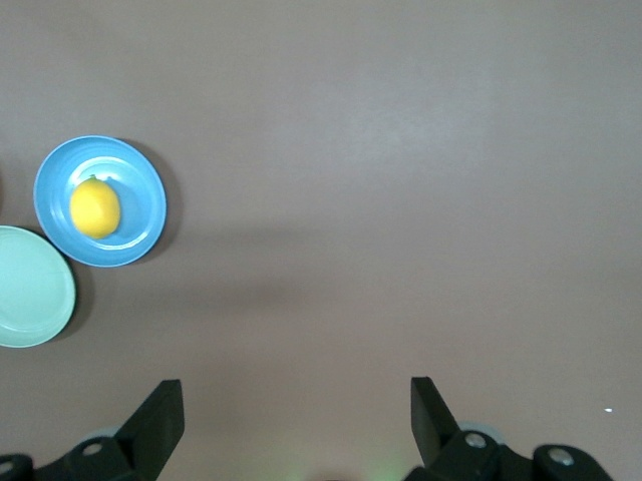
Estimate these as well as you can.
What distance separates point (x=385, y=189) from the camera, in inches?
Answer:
Roughly 23.3 inches.
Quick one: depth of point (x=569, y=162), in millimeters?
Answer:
Approximately 578 millimeters.
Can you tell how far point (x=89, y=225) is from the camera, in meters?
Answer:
It's 0.556 meters away.
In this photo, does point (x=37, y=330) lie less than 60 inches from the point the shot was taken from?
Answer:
yes
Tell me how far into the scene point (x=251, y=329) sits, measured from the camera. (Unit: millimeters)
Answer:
It's about 633 millimeters away.
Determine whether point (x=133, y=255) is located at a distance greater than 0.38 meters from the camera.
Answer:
yes
